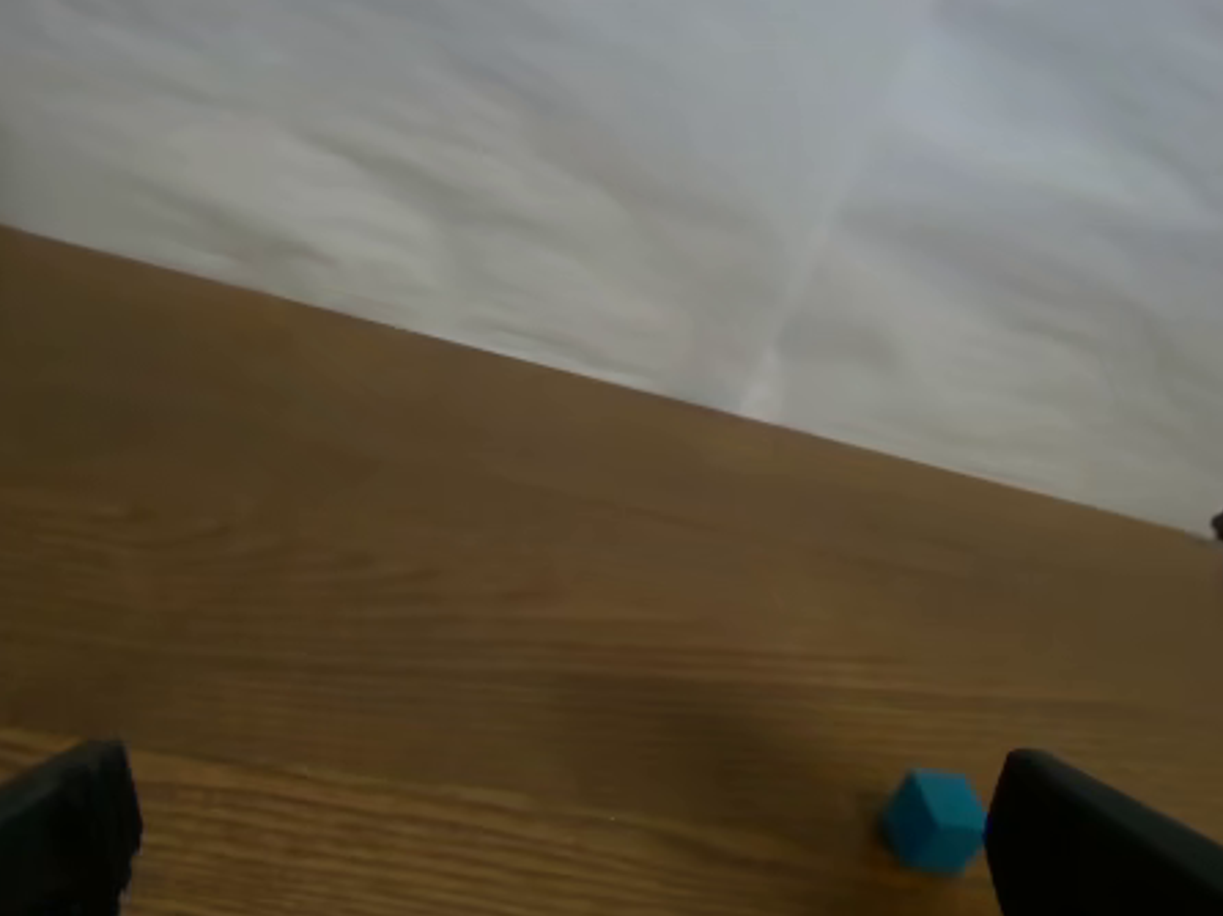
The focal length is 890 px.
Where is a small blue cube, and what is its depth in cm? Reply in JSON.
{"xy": [933, 824], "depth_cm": 33.4}
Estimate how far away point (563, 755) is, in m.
0.34
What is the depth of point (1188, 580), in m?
0.68
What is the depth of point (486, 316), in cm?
62.6
